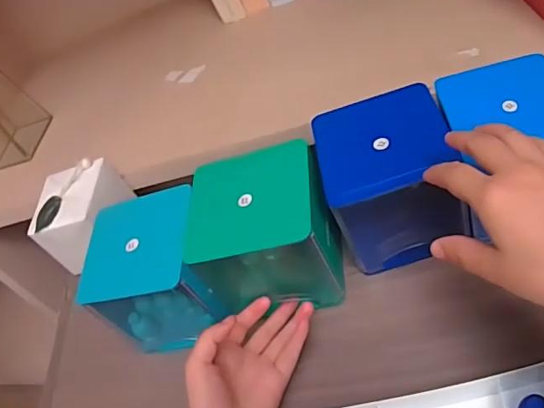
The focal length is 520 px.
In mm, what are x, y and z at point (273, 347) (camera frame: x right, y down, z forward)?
(1, 135, 476)

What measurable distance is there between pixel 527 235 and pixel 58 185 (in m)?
0.549

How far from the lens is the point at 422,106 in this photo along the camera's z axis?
0.461 m

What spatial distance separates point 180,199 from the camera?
503mm

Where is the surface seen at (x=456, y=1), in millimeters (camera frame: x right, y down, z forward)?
(247, -274, 627)

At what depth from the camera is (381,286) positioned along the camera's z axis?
504mm

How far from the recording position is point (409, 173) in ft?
1.402

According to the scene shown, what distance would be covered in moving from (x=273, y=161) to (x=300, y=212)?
0.070 metres

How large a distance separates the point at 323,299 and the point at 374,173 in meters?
0.142

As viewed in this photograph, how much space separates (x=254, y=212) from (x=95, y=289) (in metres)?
0.169

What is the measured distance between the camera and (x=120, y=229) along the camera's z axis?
50.7cm

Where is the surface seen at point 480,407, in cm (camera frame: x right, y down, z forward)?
(17.4, 17.1, 38.3)

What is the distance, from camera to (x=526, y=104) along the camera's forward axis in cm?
41.6

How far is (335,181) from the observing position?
17.61 inches

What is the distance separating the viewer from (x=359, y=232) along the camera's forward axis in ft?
1.738

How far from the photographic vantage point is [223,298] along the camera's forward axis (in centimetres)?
54.7

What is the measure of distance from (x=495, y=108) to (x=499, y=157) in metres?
0.151
